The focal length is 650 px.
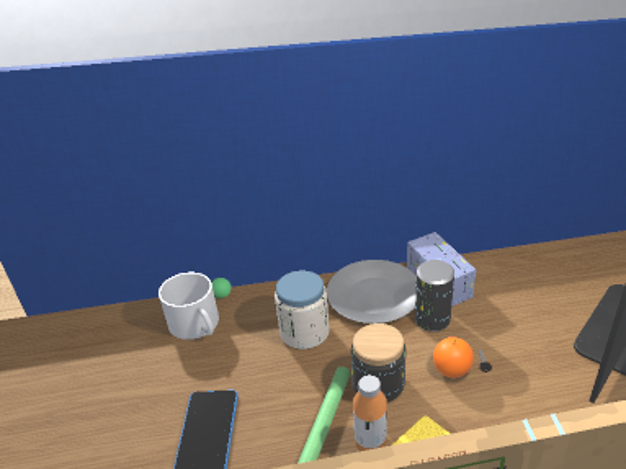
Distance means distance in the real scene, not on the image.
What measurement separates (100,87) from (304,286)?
1.971ft

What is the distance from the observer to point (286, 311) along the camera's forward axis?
1.105 m

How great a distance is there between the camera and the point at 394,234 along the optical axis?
5.481 feet

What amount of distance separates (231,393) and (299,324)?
6.21 inches

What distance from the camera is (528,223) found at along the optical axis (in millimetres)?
1708

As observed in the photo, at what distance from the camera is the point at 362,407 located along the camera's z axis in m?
0.918

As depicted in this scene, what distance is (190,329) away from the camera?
118.5cm

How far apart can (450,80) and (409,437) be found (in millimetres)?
821

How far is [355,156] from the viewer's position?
59.80 inches

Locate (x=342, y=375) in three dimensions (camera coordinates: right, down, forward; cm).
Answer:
(4.9, 23.2, 107.0)

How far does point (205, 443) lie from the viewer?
3.302ft

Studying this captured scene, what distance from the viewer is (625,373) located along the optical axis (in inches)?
41.05

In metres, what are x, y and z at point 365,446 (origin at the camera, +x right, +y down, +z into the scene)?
(0.078, 0.319, 0.965)

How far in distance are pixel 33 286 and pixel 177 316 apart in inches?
24.23

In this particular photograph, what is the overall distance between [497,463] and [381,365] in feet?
1.647

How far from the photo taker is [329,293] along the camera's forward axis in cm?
124.5

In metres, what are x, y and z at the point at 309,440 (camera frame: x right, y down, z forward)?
(-0.005, 0.309, 0.975)
